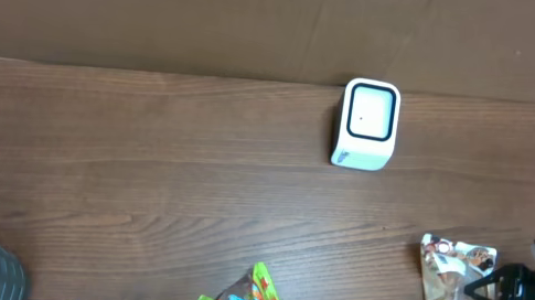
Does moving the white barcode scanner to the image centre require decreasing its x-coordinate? yes
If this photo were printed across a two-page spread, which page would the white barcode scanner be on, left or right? right
